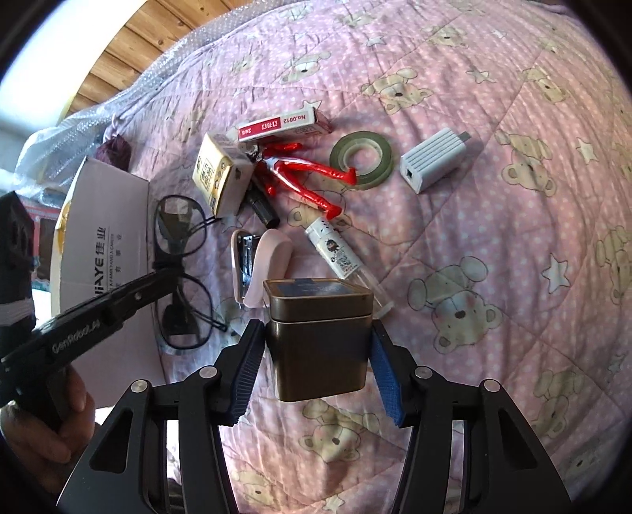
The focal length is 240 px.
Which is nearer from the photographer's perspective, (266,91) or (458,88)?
(458,88)

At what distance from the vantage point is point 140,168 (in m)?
0.333

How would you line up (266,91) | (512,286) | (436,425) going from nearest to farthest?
(436,425)
(512,286)
(266,91)

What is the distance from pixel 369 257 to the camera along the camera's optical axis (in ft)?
0.536

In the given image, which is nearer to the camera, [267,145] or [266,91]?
[267,145]

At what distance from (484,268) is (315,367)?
12.4cm

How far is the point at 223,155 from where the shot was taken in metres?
0.178

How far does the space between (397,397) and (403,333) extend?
84 millimetres

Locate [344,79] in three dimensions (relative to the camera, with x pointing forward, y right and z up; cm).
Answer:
(19.3, 3.1, 18.3)

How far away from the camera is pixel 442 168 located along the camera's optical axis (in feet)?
0.433

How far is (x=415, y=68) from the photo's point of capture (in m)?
0.165

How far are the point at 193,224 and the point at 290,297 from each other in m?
0.195

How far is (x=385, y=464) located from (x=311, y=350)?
0.137m

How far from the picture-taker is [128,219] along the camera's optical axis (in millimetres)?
256

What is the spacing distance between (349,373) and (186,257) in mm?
214

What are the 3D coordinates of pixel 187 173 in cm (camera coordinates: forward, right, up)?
(26.2, -15.8, 11.1)

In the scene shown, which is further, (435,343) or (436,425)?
(435,343)

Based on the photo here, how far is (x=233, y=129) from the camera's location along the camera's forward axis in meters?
0.238

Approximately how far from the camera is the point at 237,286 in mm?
179

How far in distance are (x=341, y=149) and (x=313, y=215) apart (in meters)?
0.059

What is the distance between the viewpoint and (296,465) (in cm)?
15.8

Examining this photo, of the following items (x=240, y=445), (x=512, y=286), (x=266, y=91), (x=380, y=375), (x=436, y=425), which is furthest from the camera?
(x=266, y=91)

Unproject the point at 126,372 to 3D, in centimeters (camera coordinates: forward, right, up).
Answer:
(18.9, -20.7, -12.2)
